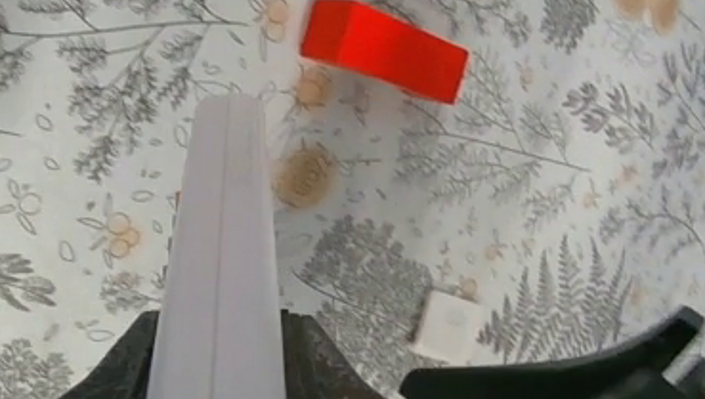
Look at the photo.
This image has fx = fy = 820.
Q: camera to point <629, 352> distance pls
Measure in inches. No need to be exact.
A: 13 in.
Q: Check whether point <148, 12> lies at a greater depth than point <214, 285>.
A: Yes.
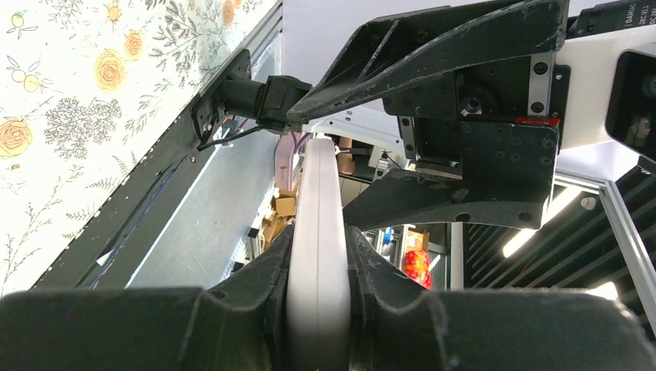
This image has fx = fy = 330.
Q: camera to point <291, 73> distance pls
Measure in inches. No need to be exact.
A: 34 in.
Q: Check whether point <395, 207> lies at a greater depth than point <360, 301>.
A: Yes.
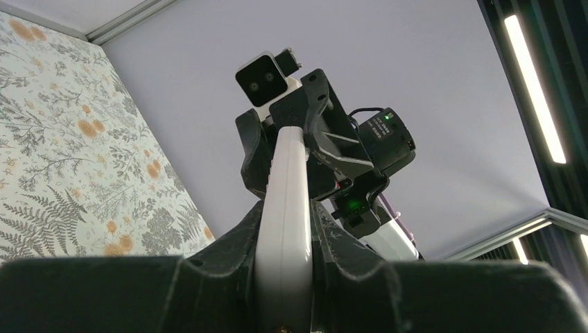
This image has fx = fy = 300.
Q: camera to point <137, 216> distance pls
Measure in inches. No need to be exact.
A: 24 in.
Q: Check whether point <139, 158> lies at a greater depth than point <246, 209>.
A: No.
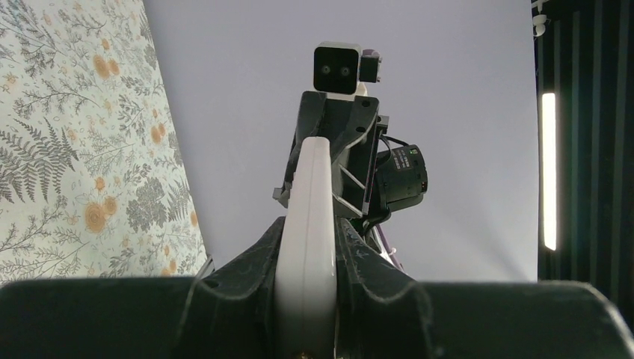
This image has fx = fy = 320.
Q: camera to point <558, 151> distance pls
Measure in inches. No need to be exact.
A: 89 in.
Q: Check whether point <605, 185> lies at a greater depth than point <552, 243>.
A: No.
